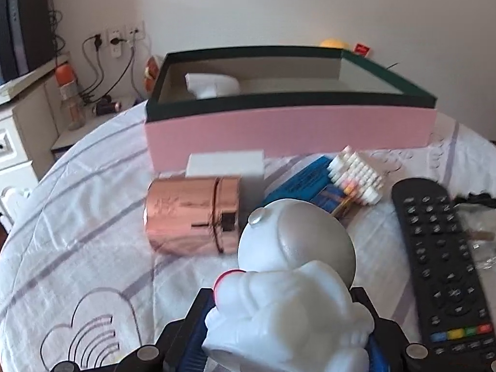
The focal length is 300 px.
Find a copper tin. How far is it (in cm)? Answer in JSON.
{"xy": [194, 216], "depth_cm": 14.8}
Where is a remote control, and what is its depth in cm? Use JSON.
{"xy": [446, 267], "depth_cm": 15.0}
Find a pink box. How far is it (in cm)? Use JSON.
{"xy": [286, 132], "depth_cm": 24.3}
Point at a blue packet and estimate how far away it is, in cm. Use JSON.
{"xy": [310, 185], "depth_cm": 20.7}
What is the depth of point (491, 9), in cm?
118.8
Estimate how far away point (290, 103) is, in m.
0.23
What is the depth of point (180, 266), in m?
0.16
